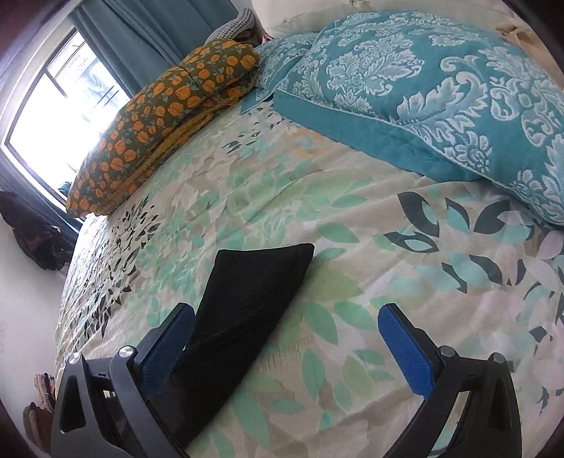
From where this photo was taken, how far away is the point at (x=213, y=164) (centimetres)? It's roughly 43 cm from the lens.
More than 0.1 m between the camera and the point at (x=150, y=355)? No
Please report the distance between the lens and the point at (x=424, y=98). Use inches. Close to 6 in.
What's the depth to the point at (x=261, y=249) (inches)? Somewhere near 10 in.
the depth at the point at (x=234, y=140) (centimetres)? About 45 cm.
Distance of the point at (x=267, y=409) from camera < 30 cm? Yes
